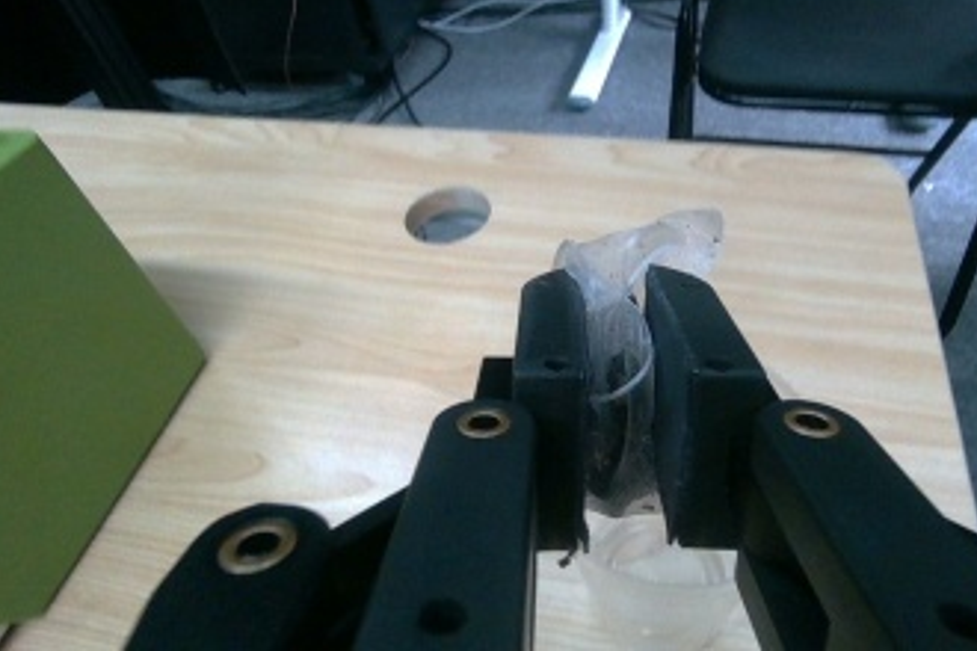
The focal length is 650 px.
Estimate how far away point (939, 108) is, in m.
0.722
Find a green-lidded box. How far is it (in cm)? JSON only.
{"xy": [60, 356], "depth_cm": 23.3}
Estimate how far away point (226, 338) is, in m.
0.321
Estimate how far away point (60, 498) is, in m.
0.237
